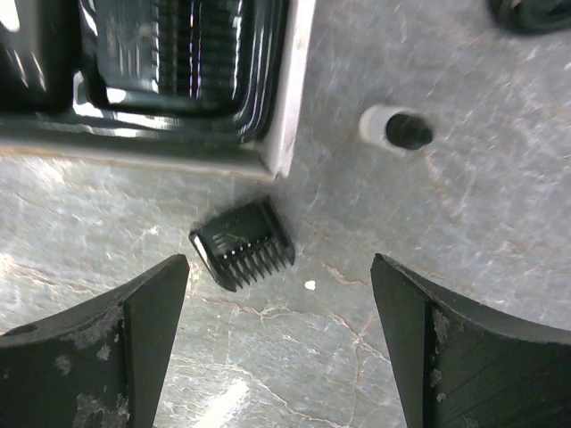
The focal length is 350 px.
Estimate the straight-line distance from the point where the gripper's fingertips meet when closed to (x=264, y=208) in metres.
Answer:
0.050

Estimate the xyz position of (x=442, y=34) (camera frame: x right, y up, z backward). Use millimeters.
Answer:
(83, 94, -180)

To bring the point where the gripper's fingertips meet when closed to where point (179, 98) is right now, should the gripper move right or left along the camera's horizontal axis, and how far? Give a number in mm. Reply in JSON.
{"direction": "left", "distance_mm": 37}

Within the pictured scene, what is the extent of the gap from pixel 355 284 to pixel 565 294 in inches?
6.29

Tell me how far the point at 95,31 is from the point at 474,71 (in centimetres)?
18.3

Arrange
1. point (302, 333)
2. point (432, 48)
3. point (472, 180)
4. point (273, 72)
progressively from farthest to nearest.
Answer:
point (302, 333), point (472, 180), point (432, 48), point (273, 72)

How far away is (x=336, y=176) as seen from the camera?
19.7 cm

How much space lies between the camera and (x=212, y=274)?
19.8 cm

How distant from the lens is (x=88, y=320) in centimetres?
8.1

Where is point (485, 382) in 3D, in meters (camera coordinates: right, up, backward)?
(0.039, -0.032, -0.067)

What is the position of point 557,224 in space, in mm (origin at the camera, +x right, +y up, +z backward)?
(181, -6, -228)

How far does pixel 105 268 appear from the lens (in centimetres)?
19.7

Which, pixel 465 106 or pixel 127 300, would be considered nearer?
pixel 127 300

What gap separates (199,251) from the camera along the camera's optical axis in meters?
0.193

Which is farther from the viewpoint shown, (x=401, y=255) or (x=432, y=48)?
(x=401, y=255)

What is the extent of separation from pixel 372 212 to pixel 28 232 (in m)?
0.191

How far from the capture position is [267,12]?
117 millimetres

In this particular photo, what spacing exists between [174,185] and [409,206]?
136mm

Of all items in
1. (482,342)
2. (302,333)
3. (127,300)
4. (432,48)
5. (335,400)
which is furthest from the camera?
(335,400)

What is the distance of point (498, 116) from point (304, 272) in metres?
0.145

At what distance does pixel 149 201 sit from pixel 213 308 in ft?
0.250

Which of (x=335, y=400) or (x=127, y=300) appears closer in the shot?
(x=127, y=300)

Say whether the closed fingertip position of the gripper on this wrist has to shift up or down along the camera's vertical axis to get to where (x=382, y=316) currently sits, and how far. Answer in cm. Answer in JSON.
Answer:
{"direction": "down", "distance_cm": 1.9}

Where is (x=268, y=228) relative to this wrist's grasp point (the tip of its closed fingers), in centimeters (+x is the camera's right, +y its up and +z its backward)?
(-0.7, 1.3, -4.4)

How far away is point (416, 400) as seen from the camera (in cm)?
10.1

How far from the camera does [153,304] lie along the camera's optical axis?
11.1cm

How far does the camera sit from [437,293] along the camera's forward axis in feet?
0.323
